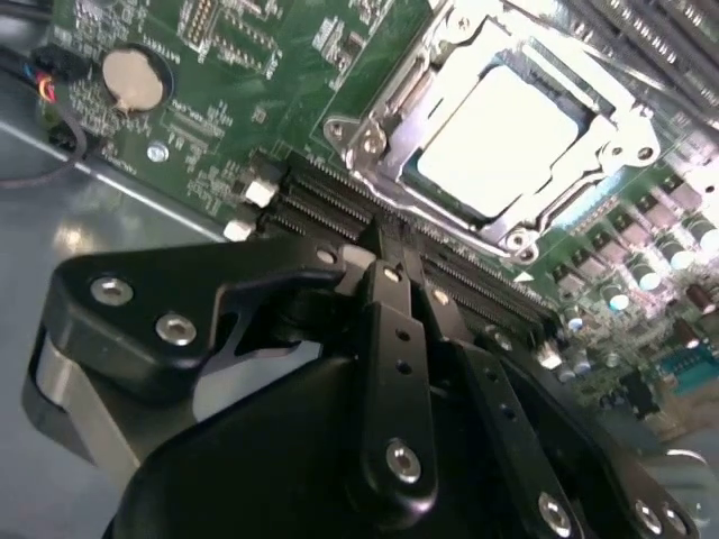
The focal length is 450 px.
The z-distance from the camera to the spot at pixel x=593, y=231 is 7 inches.
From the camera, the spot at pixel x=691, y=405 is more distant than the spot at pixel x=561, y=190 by 2 inches.
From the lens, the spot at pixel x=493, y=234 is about 7 inches away.
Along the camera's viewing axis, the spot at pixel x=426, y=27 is 5 inches out.
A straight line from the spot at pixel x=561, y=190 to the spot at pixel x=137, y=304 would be 6 inches long.
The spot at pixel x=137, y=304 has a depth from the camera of 3 inches.
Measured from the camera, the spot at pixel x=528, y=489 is 3 inches away.
